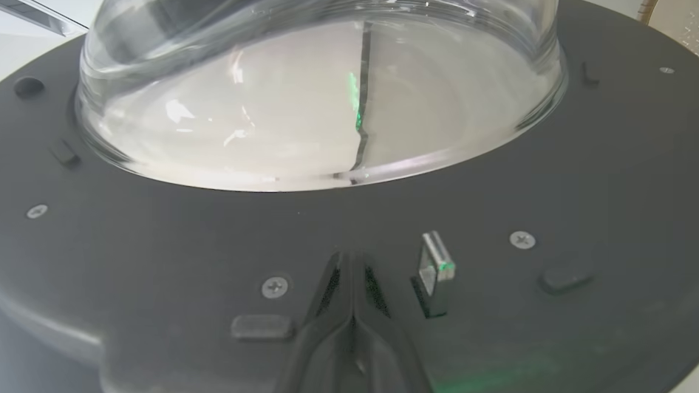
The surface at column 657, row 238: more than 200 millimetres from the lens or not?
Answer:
no
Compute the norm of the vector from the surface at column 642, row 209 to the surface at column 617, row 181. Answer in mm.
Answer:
12 millimetres
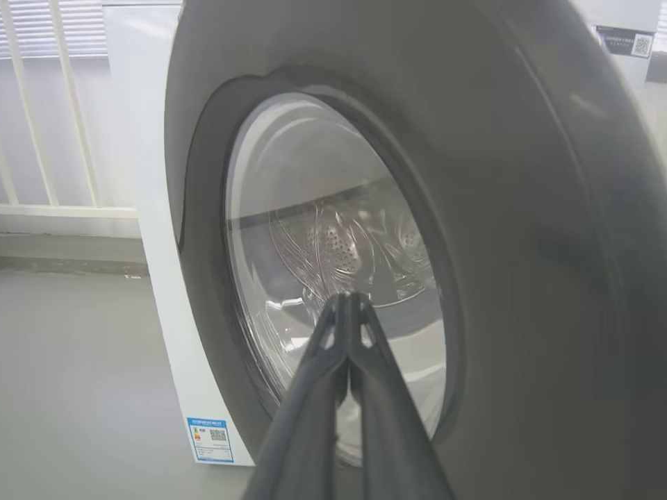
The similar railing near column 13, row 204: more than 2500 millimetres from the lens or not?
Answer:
no
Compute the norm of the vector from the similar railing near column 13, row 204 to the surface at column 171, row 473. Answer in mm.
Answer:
1211 millimetres
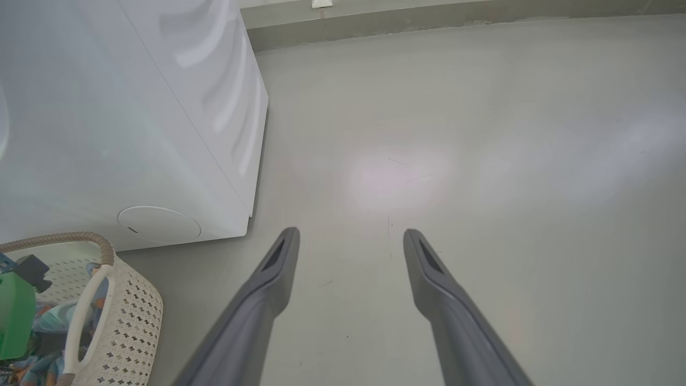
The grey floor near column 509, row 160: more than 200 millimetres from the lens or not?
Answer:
yes
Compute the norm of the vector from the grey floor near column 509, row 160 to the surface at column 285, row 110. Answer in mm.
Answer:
555 millimetres
